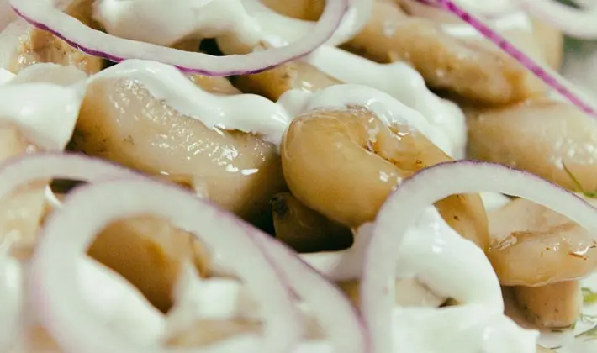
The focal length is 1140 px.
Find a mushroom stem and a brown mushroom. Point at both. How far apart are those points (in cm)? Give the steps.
Mushroom stem: at (551, 303), depth ≈ 20.9 cm
Brown mushroom: at (179, 148), depth ≈ 19.3 cm
Difference in the image plane ≈ 7.2 cm
Depth difference = 20.9 - 19.3 = 1.6 cm
Straight-line distance = √(difference in the image plane² + depth difference²) = √(7.2² + 1.6²) = 7.4 cm
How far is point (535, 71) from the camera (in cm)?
23.6
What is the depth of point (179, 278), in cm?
17.8
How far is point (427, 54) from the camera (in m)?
0.232
